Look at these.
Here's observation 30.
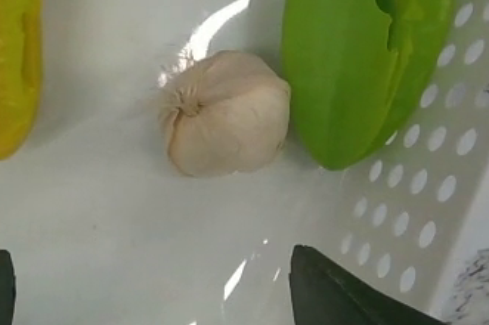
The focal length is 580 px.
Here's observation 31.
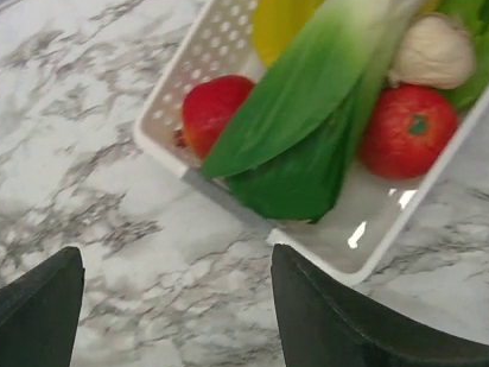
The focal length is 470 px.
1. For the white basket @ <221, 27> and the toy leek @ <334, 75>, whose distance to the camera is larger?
white basket
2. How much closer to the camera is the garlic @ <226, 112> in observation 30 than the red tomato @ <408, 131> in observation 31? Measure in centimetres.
9.9
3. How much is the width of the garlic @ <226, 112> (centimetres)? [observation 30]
4.5
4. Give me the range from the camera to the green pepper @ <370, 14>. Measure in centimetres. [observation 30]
18.6
